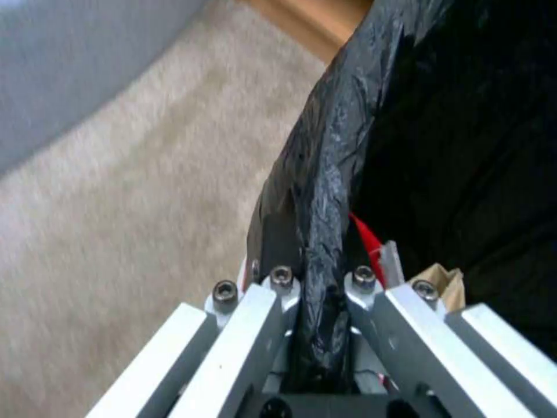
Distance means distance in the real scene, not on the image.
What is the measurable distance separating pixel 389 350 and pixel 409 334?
0.01 m

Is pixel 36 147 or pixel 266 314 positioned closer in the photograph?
pixel 266 314

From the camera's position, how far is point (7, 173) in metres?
0.41

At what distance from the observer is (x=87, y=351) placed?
1.150 ft

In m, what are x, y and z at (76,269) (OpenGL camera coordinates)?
(-0.277, -0.062, -0.384)

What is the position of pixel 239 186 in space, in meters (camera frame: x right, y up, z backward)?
(-0.068, 0.030, -0.502)

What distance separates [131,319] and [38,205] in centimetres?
19.2

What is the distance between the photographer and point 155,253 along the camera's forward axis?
420mm

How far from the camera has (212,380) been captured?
0.207 ft

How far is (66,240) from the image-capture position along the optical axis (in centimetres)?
39.6

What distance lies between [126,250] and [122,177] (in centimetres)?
9.8

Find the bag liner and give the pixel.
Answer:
(325, 191)

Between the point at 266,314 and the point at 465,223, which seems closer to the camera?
the point at 266,314

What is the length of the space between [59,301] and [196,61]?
414mm

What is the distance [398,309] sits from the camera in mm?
79

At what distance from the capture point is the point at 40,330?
347 millimetres

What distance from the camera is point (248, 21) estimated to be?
2.270 feet

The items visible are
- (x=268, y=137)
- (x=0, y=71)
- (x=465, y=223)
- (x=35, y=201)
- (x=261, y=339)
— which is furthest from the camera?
(x=268, y=137)
